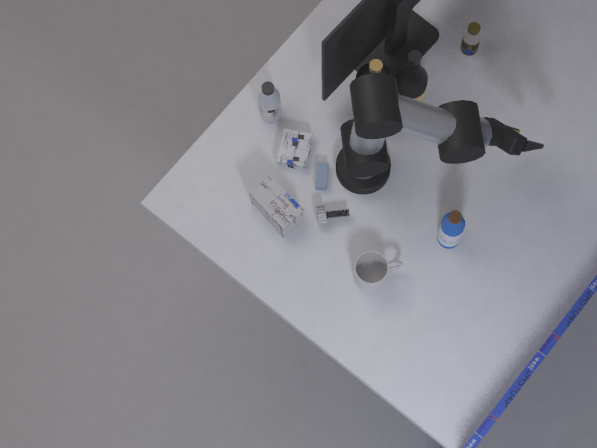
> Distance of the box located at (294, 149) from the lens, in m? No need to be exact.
3.0 m from the camera.
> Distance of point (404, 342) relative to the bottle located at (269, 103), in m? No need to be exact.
I'd say 0.6 m.
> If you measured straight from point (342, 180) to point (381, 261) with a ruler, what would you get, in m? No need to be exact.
Just about 0.2 m.
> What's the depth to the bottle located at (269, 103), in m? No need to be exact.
Looks like 2.9 m.
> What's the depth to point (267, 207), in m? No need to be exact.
I'd say 2.9 m.
